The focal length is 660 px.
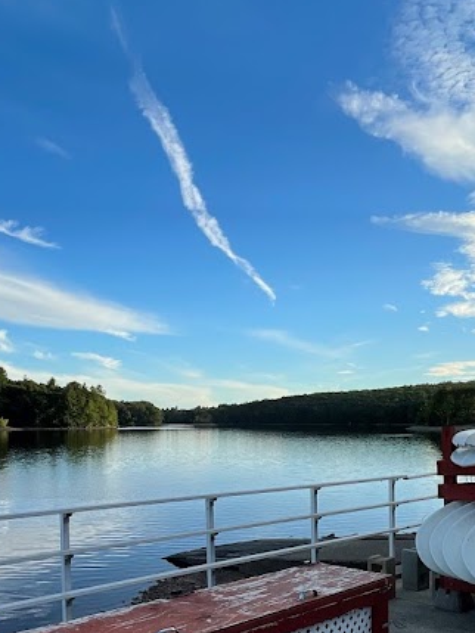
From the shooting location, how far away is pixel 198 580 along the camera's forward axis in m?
14.0

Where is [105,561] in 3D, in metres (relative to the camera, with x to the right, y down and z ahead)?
(-4.00, 7.48, 18.66)

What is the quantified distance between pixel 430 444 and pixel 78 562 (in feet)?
181

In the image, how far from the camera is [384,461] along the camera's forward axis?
4682 centimetres

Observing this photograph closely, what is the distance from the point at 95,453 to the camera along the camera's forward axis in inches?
2741

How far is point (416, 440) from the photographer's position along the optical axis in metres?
75.2

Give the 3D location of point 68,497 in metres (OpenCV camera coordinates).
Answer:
(-9.00, 9.85, 33.47)

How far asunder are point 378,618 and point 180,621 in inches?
53.6

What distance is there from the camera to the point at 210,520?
16.5ft

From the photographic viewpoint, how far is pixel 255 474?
42.4 meters

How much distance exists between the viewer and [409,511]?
2865 cm

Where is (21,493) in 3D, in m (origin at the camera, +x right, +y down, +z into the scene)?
(-12.11, 10.11, 35.15)

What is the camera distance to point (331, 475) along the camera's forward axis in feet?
122

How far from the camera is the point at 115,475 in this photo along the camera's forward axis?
45.8 metres
